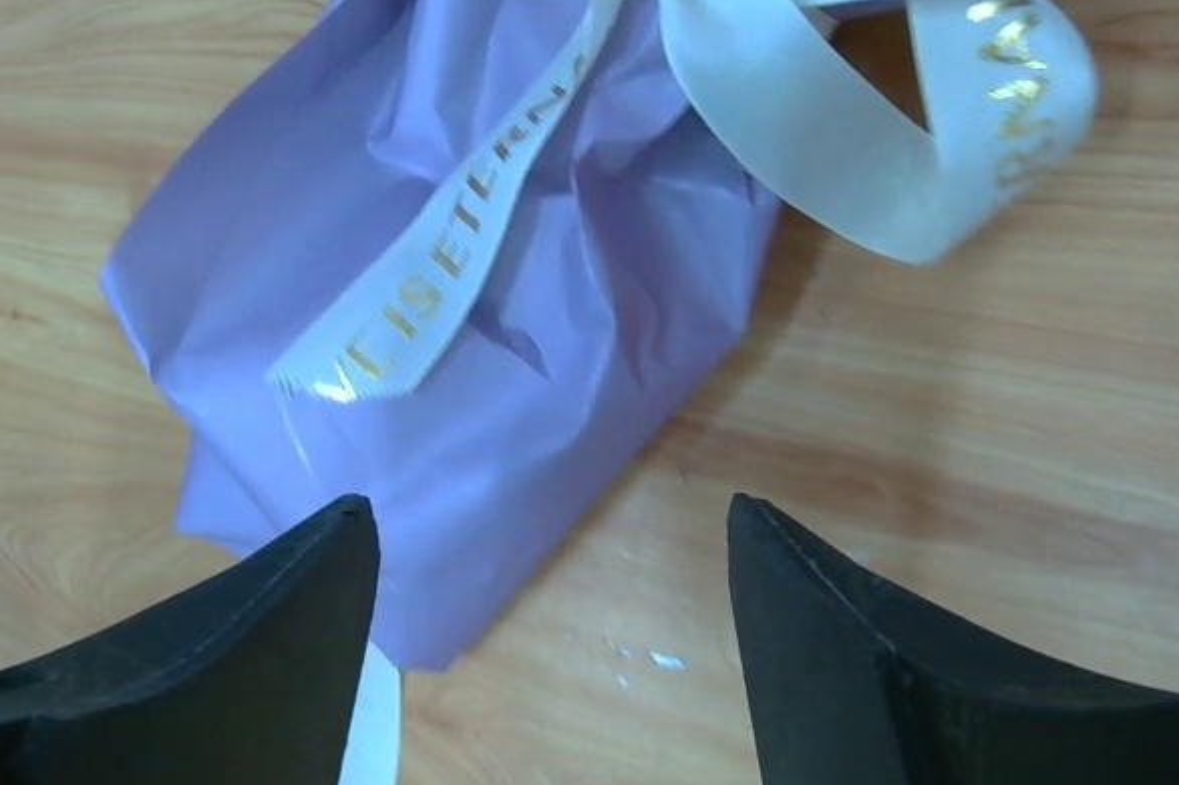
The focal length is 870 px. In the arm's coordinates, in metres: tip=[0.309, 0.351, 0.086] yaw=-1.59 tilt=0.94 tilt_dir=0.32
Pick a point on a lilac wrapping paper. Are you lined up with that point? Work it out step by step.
Lilac wrapping paper: at (483, 457)
Spot straight below the gripper: (651, 480)
Gap right in the image ≈ -0.021 m
Gap up in the image ≈ 0.008 m
Image right, in the arm's axes = (cos(yaw), sin(yaw)) = (cos(-1.59), sin(-1.59)) = (-0.019, -1.000)
Image up, in the arm's axes = (-sin(yaw), cos(yaw)) = (1.000, -0.019)
Move = gap right · image right + gap up · image up = -0.021 · (-0.019, -1.000) + 0.008 · (1.000, -0.019) = (0.008, 0.021) m
Goal = tip + move = (0.309, 0.351) + (0.008, 0.021) = (0.317, 0.372) m
Distance to move = √(0.008² + 0.021²) = 0.022 m
Lined up (within 0.02 m)? 0.022 ≥ 0.02, so no
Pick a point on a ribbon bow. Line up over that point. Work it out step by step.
Ribbon bow: at (904, 186)
Spot straight below the gripper: (651, 480)
Gap right in the image ≈ 0.059 m
Gap up in the image ≈ 0.059 m
Image right, in the arm's axes = (cos(yaw), sin(yaw)) = (cos(-1.59), sin(-1.59)) = (-0.019, -1.000)
Image up, in the arm's axes = (-sin(yaw), cos(yaw)) = (1.000, -0.019)
Move = gap right · image right + gap up · image up = 0.059 · (-0.019, -1.000) + 0.059 · (1.000, -0.019) = (0.058, -0.060) m
Goal = tip + move = (0.309, 0.351) + (0.058, -0.060) = (0.367, 0.291) m
Distance to move = √(0.058² + (-0.060)²) = 0.083 m
Lined up already (within 0.02 m)? 0.083 ≥ 0.02, so no
